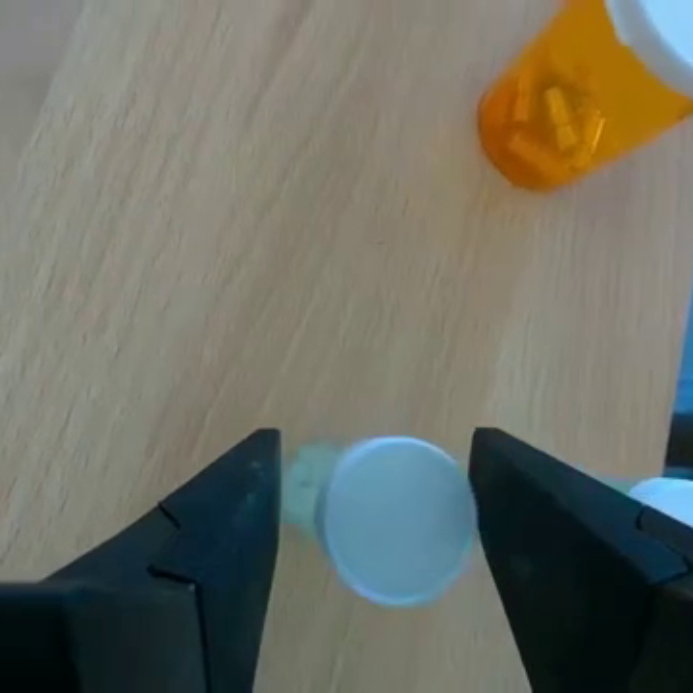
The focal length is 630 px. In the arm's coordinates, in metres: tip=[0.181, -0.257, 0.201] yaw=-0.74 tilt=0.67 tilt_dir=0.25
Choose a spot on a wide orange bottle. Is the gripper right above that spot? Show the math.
Wide orange bottle: pixel (615, 87)
Going straight down, the gripper lands at: (369, 464)
Offset right in the image ≈ 0.057 m
Offset up in the image ≈ 0.082 m
Image right, in the arm's axes = (cos(yaw), sin(yaw)) = (cos(-0.74), sin(-0.74)) = (0.738, -0.674)
Image up, in the arm's axes = (-sin(yaw), cos(yaw)) = (0.674, 0.738)
Move = offset right × image right + offset up × image up = 0.057 × (0.738, -0.674) + 0.082 × (0.674, 0.738) = (0.097, 0.022) m
Target = tip + move = (0.181, -0.257) + (0.097, 0.022) = (0.278, -0.235) m
Length of the move = √(0.097² + 0.022²) = 0.099 m
Lined up (within 0.02 m)? 0.099 ≥ 0.02, so no
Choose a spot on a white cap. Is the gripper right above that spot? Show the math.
White cap: pixel (393, 518)
Going straight down, the gripper lands at: (369, 464)
Offset right in the image ≈ -0.003 m
Offset up in the image ≈ -0.008 m
Image right, in the arm's axes = (cos(yaw), sin(yaw)) = (cos(-0.74), sin(-0.74)) = (0.738, -0.674)
Image up, in the arm's axes = (-sin(yaw), cos(yaw)) = (0.674, 0.738)
Move = offset right × image right + offset up × image up = -0.003 × (0.738, -0.674) + (-0.008) × (0.674, 0.738) = (-0.008, -0.004) m
Target = tip + move = (0.181, -0.257) + (-0.008, -0.004) = (0.173, -0.261) m
Length of the move = √((-0.008)² + (-0.004)²) = 0.009 m
Lined up (within 0.02 m)? 0.009 < 0.02, so yes
